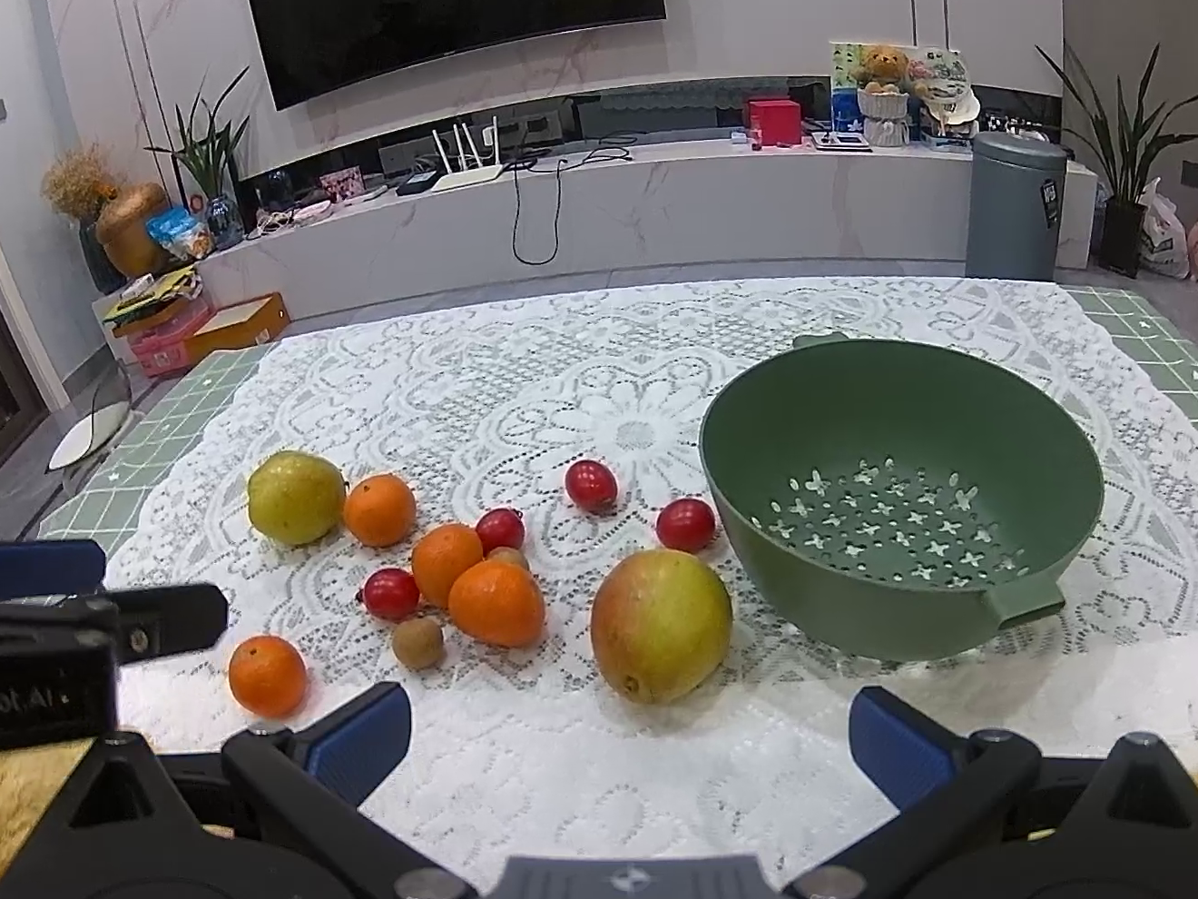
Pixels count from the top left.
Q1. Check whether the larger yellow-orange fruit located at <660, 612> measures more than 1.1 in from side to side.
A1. Yes.

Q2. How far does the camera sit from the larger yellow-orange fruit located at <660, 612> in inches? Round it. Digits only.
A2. 11

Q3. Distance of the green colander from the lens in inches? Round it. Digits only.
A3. 15

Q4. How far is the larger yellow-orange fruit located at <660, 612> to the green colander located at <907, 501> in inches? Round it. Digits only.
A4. 8

